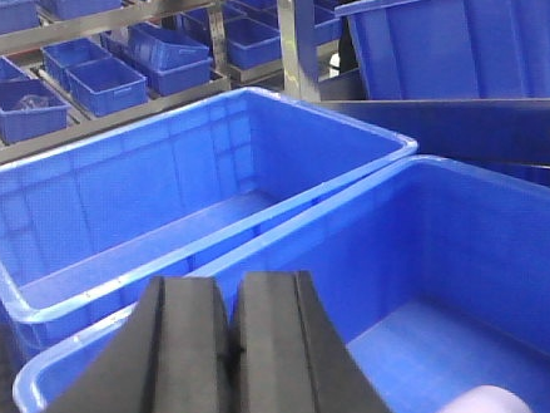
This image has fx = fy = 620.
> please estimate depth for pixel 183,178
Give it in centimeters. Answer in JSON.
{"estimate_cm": 83.8}
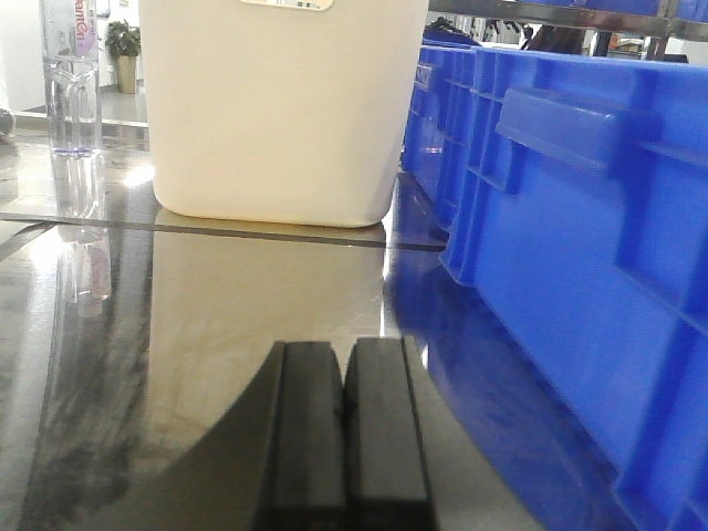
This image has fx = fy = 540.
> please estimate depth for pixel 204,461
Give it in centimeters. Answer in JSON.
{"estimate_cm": 7.4}
